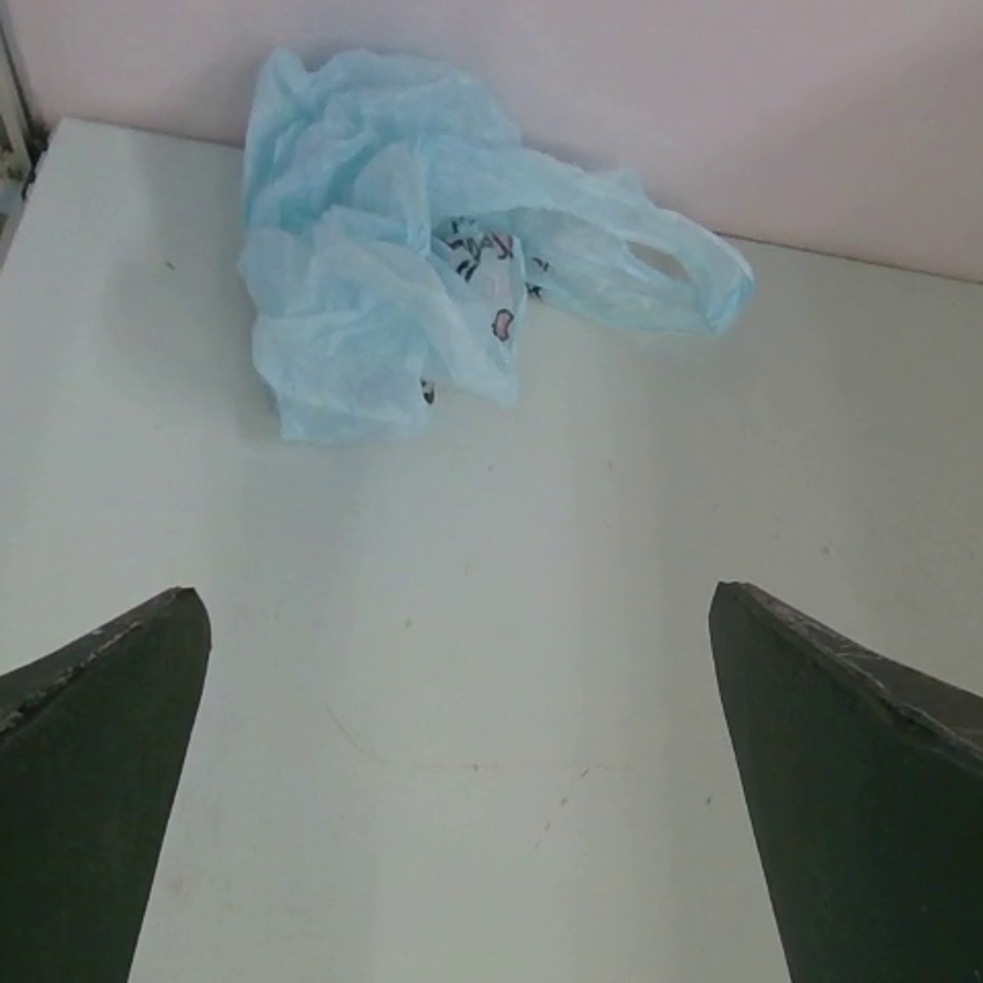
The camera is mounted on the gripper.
**Question:** How far do the arm's fingertips sit from the plastic bag located at (418, 224)? Reply in plain English.
**Answer:** The gap is 354 mm.

